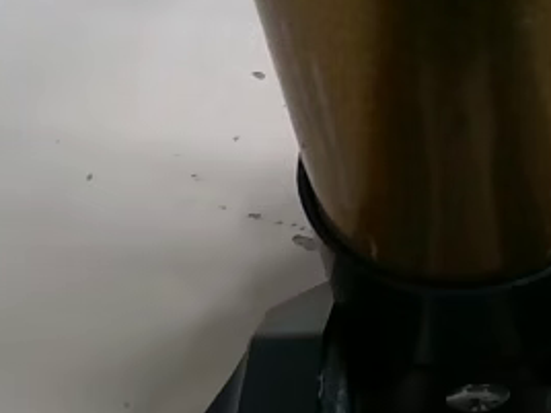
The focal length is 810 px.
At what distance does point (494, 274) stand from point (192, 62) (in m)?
0.088

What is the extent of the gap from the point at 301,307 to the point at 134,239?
43mm

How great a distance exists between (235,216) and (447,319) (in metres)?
0.055

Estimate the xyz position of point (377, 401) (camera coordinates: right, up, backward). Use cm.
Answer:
(1.1, -2.1, -8.6)

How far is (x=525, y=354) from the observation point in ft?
0.247

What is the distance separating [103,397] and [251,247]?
2.8 centimetres

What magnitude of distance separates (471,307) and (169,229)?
0.061m

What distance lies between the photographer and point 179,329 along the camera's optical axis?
10.9 centimetres

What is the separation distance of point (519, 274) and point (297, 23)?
0.028 m

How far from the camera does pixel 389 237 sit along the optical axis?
0.219 feet

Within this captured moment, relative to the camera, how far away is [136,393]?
0.103 meters

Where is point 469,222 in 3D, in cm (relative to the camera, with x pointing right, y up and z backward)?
(1.5, -0.1, -6.3)

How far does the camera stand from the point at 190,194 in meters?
0.124

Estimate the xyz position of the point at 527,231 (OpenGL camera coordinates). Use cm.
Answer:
(2.0, -0.2, -6.4)

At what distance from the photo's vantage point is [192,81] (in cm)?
14.0

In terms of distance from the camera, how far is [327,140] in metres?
0.063

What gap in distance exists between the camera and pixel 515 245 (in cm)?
6.5

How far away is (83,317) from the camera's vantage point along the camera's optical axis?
112 mm
